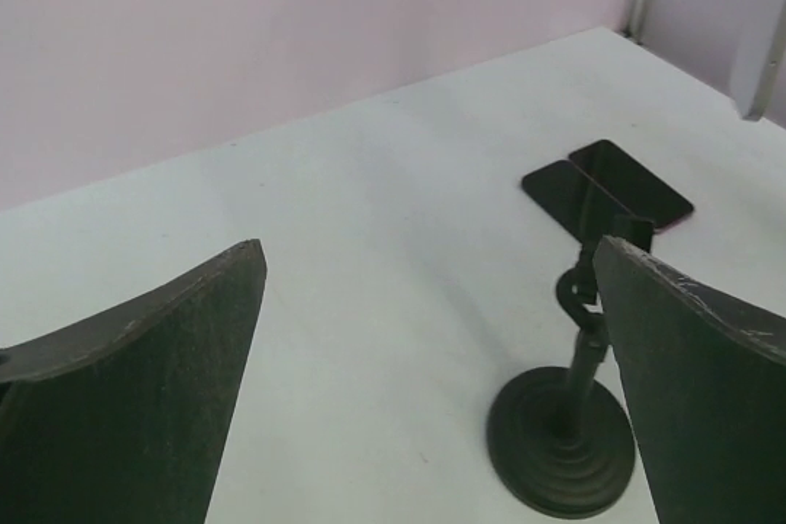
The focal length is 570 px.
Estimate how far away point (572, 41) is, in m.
0.927
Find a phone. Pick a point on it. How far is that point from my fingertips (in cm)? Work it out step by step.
Where the fingertips would meet: at (431, 252), depth ≈ 14.9 cm
Phone: at (623, 176), depth ≈ 66.3 cm
Forward = object depth − fingertip depth = 66.3 − 14.9 = 51.4 cm
Right of the fingertips ≈ 21.8 cm
Down from the fingertips ≈ -2.7 cm
Total distance = √(forward² + right² + down²) = √(51.4² + 21.8² + (-2.7)²) = 55.9 cm
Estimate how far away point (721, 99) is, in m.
0.805
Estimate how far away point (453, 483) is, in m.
0.414
